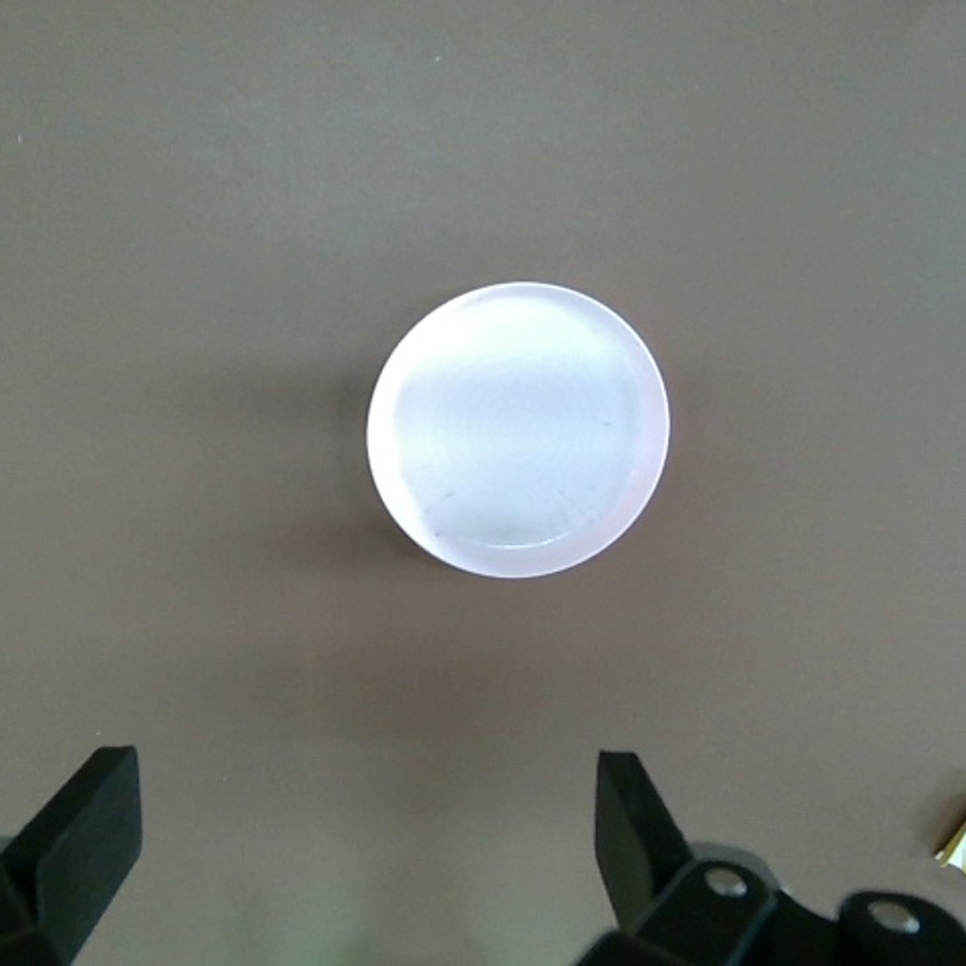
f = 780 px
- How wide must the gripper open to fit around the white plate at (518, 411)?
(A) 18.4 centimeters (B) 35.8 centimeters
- A
